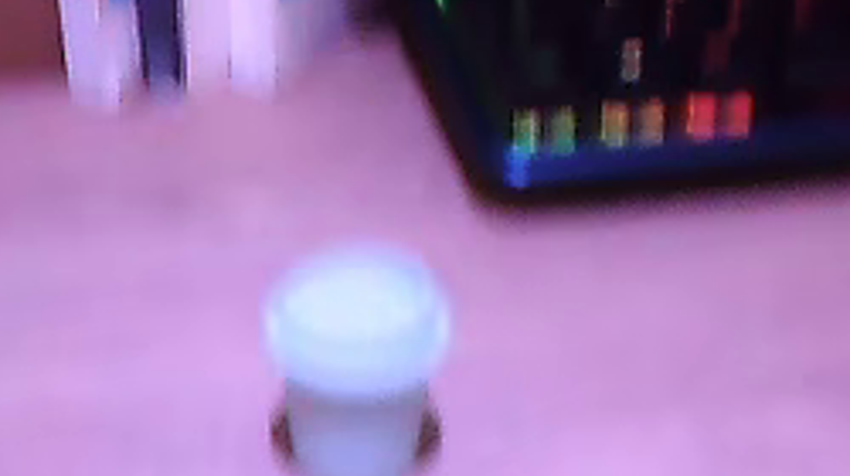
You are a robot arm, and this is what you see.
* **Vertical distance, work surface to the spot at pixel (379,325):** 42 mm
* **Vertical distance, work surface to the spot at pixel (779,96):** 28 mm
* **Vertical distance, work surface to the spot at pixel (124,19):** 24 mm
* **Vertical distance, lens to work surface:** 212 mm
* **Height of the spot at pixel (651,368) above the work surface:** 0 mm
